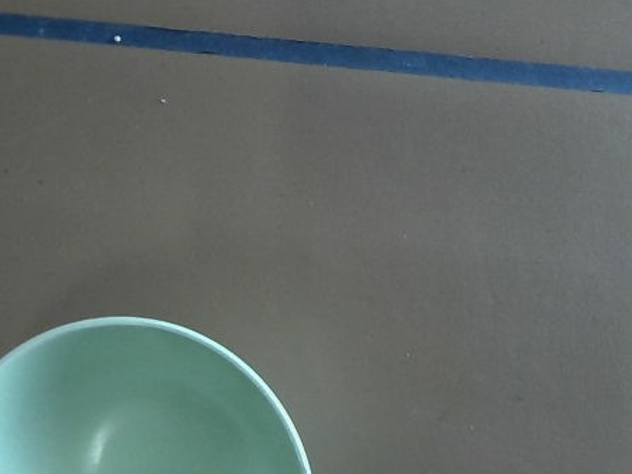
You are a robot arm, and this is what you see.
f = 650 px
what depth is the surface at <552, 234> at
(in centimetres) Return JSON. -> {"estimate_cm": 27.4}
At what distance from the camera does the surface at <50, 365> appear in centimetres? Return JSON. -> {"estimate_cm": 23.9}
What distance is the surface at <559, 197> from the camera at in centimetres? Return JSON. -> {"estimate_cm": 27.5}
Q: distance between the surface at <252, 20> and the surface at <597, 143> in centimetres? Return JSON. -> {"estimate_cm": 15.8}
Work out how far the surface at <241, 34> is from the camera's viewpoint. (in centimetres) Return JSON. -> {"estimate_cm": 29.2}
Find the depth of the surface at <252, 20>. (in centimetres) Return JSON. -> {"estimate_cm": 29.3}
